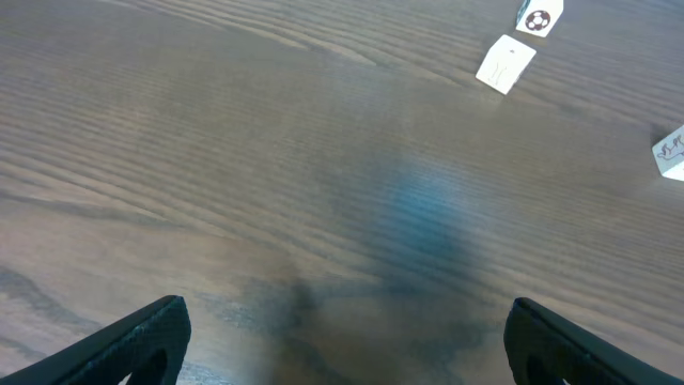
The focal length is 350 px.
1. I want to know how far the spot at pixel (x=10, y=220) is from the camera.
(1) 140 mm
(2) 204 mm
(2)
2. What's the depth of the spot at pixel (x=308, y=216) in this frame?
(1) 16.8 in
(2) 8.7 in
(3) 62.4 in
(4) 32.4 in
(2)
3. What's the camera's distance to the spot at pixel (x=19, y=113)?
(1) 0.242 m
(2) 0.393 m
(1)
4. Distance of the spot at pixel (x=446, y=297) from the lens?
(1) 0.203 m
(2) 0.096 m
(1)
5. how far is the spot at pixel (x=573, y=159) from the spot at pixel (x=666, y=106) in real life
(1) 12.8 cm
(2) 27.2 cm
(1)
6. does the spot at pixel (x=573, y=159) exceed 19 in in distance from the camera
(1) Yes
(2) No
(2)
